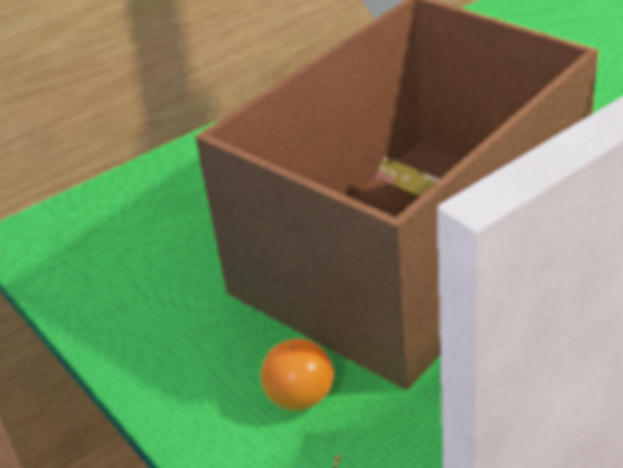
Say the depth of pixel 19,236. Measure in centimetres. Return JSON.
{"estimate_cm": 130}
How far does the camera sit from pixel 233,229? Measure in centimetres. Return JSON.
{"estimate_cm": 109}
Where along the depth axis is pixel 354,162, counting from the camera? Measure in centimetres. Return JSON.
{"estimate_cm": 126}
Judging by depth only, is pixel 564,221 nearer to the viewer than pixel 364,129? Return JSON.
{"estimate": true}
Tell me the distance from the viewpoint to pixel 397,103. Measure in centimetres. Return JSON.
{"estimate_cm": 129}
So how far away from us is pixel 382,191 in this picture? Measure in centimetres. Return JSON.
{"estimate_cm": 129}
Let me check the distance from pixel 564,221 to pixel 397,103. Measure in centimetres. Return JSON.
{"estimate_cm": 93}
